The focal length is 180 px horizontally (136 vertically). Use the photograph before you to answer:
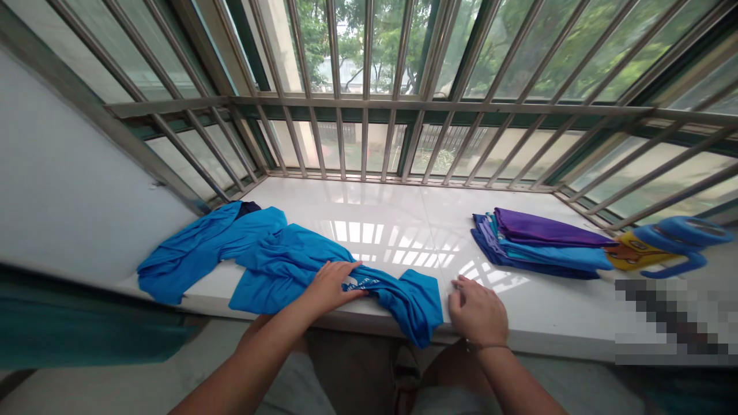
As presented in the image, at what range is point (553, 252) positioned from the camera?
1.574 feet

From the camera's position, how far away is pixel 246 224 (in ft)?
1.96

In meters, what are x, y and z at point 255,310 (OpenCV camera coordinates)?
(-0.248, 0.330, 0.409)

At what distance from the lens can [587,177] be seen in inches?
31.31

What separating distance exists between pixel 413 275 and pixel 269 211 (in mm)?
567

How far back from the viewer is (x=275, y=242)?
0.53 meters

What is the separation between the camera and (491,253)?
52.7cm

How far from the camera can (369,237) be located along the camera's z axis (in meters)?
1.40

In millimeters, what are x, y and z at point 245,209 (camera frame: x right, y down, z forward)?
(-433, 38, 656)

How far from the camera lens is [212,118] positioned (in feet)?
2.03

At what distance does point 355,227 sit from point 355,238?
0.20 meters

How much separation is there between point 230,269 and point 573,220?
4.082 feet

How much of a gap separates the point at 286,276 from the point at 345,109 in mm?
737

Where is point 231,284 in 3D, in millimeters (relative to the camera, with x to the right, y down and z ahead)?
(-335, 277, 452)

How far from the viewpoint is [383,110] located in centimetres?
66.5

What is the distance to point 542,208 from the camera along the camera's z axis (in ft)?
2.75
